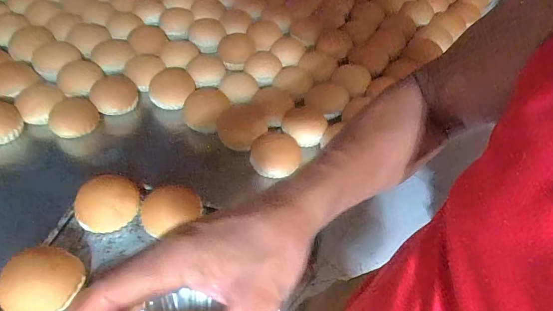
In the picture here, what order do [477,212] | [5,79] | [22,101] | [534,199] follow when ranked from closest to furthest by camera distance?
[534,199], [477,212], [22,101], [5,79]

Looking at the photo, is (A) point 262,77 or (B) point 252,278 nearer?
(B) point 252,278

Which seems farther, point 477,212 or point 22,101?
point 22,101

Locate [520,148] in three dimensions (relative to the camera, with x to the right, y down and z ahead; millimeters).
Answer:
(130, -4, 202)

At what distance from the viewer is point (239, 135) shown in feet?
2.481

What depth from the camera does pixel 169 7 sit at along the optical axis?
1.004 m

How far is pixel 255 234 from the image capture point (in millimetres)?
222

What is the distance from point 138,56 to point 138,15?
0.558 feet

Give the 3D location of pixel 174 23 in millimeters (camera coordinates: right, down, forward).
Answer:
(-255, -330, 949)

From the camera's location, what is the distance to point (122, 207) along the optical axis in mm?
590

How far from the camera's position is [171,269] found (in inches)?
8.30

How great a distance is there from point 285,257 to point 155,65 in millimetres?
716

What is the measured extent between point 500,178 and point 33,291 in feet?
1.826

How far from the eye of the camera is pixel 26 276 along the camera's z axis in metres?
0.504

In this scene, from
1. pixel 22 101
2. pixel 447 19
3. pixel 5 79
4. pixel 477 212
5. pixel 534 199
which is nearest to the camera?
pixel 534 199

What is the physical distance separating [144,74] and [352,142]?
2.099 ft

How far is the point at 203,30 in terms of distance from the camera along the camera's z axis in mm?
974

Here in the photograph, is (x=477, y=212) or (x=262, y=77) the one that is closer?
(x=477, y=212)

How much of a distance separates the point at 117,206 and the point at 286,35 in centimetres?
60.7

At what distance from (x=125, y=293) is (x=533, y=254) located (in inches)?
8.32

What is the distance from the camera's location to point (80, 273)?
54.1 centimetres

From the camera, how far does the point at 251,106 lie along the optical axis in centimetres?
77.1

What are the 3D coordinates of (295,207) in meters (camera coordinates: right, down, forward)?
(0.012, 0.033, 0.240)
